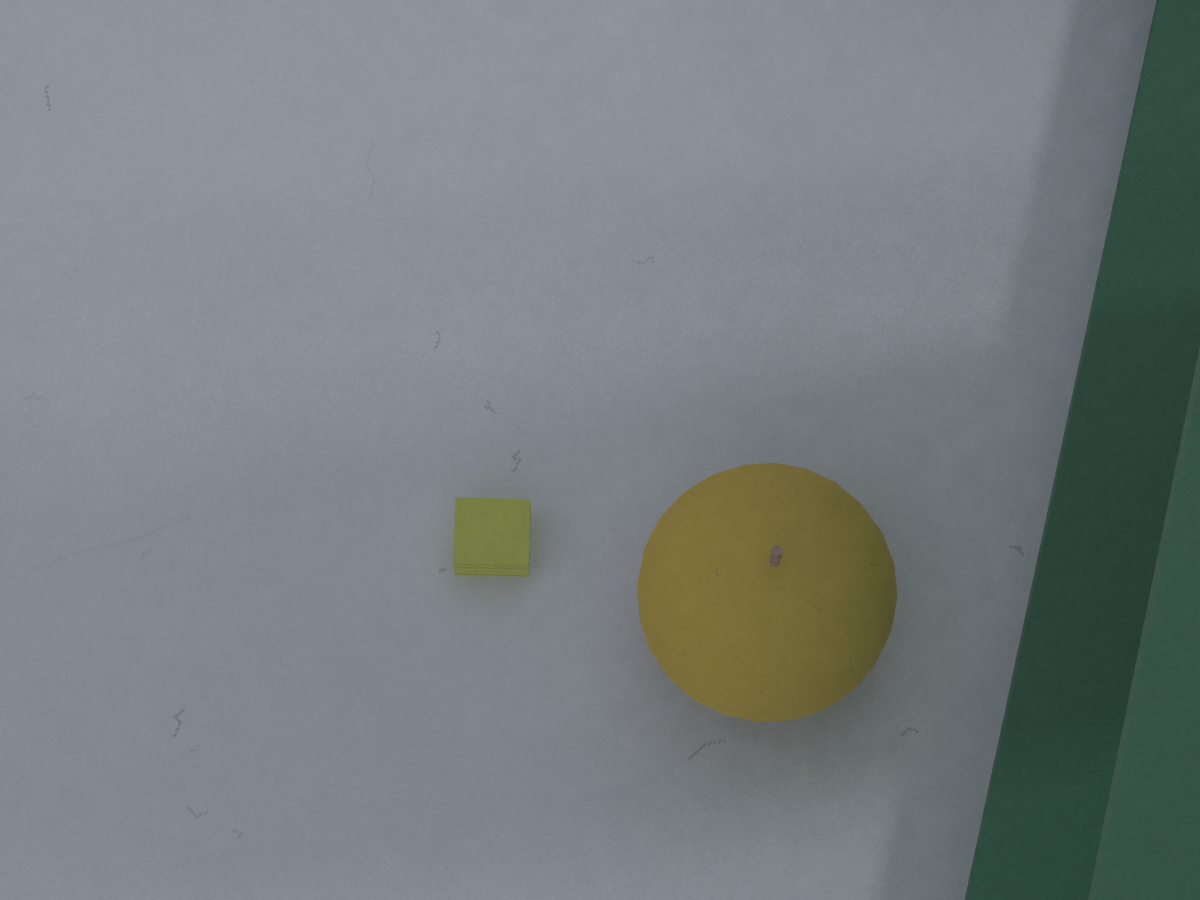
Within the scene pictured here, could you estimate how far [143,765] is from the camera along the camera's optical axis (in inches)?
29.70

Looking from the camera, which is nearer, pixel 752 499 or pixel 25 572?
pixel 752 499

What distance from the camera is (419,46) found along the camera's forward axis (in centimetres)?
81.0

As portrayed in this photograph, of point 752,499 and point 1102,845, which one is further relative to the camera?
point 752,499

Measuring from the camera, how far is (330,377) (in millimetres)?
784

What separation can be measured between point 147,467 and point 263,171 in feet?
0.275

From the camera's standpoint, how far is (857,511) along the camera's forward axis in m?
0.728

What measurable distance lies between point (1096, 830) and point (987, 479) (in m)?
0.093

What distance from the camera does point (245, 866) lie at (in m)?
0.747

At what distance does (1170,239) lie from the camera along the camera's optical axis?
788 mm

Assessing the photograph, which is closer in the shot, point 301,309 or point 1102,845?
point 1102,845

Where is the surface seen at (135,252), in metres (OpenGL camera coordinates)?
(-0.119, 0.050, -0.793)

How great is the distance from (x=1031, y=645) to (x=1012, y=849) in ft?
0.166

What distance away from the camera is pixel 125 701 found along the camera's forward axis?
75.9 centimetres

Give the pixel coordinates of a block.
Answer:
[492, 537]

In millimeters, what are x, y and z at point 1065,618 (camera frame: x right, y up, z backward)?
(114, -41, -759)

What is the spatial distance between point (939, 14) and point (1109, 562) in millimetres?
155

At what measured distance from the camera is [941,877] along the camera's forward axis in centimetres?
74.9
